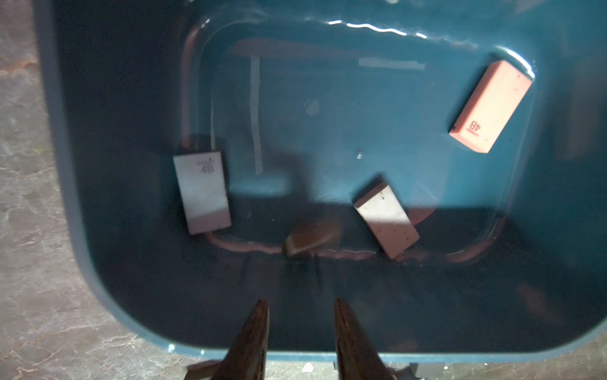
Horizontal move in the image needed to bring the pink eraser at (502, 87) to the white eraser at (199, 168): left.
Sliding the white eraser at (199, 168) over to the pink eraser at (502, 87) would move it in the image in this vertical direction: up.
